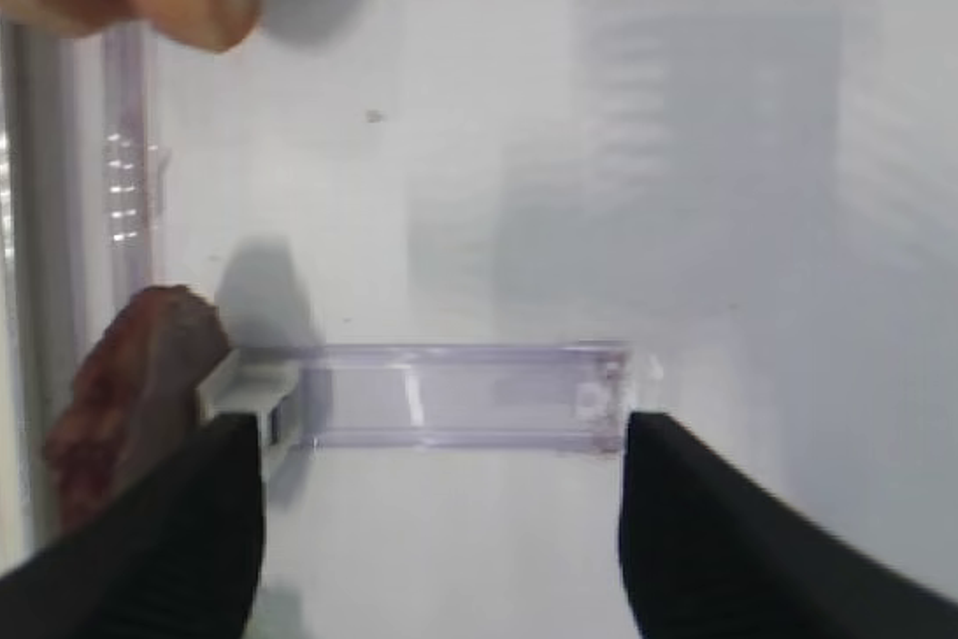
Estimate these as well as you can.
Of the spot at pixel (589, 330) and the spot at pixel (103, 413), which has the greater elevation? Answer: The spot at pixel (103, 413)
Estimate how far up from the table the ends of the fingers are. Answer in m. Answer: 0.148 meters
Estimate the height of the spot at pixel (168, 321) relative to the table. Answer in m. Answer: 0.058 meters
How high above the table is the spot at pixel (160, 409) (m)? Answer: 0.070 meters
